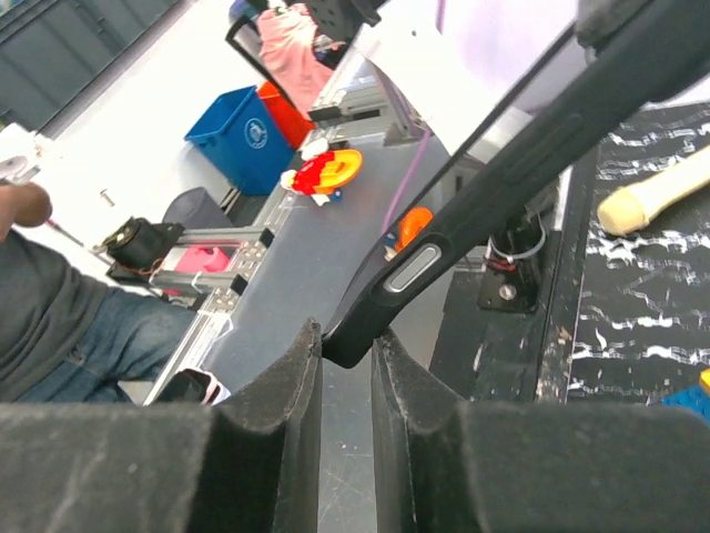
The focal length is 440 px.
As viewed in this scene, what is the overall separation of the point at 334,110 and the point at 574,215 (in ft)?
2.070

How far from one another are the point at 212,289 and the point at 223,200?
1940 millimetres

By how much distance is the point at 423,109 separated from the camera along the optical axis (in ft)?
1.458

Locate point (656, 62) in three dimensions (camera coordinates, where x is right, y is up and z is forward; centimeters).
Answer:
(5.2, 3.6, 7.4)

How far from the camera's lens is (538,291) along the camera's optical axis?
512mm

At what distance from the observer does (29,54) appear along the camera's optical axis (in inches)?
66.66

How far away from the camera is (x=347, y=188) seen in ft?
2.701

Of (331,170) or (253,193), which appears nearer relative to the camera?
(331,170)

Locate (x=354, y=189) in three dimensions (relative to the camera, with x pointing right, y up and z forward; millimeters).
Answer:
(-2, 151, 809)

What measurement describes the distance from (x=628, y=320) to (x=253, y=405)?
47.6 centimetres

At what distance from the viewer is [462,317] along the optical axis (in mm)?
538

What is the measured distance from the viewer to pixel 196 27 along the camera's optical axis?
235.5 cm

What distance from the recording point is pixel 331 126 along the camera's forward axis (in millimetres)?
1014

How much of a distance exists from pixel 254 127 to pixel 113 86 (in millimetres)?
674

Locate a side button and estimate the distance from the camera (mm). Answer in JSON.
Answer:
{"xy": [413, 270], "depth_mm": 98}

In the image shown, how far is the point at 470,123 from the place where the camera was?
43.1cm

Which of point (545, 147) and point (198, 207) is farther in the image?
point (198, 207)

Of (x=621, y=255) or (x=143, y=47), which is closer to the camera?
(x=621, y=255)
